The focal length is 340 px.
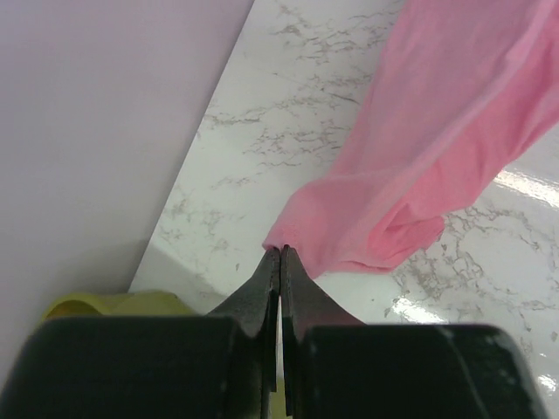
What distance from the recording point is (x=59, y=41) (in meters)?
0.344

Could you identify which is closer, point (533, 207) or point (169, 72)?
point (533, 207)

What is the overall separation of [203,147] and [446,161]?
370mm

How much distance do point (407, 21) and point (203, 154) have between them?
0.352 m

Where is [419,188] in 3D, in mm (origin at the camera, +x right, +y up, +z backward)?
(150, 25, -380)

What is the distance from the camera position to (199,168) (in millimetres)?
567

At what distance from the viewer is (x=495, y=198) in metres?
0.413

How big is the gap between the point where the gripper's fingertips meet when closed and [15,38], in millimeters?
345

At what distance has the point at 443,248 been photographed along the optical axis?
43.1 cm

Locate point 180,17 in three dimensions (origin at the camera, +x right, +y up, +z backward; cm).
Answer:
(-13.8, 25.6, -45.1)

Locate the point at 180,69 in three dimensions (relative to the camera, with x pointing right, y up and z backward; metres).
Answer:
(-0.150, 0.203, -0.489)

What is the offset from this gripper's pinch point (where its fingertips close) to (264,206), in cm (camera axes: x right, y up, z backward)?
(-2.9, 2.5, -37.3)

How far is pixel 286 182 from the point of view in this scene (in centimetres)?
51.1

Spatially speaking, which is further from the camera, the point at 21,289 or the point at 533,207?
the point at 21,289

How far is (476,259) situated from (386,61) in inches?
10.74

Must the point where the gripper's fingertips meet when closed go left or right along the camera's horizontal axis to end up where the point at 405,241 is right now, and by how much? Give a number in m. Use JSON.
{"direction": "right", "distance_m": 0.151}

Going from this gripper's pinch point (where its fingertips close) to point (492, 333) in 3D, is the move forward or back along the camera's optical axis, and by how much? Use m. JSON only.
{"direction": "back", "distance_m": 0.116}

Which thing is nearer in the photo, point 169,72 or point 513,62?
point 513,62

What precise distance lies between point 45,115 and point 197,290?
0.323 m

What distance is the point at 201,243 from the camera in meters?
0.559

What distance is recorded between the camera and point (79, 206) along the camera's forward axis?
45.0 centimetres

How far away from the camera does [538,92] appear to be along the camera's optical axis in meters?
0.368

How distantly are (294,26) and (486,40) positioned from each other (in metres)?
0.272

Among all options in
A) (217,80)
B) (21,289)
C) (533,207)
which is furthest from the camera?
(217,80)

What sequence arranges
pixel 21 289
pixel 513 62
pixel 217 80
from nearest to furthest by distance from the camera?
1. pixel 513 62
2. pixel 21 289
3. pixel 217 80

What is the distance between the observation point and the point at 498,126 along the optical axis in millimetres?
379

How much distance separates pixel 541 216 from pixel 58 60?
56.1 cm
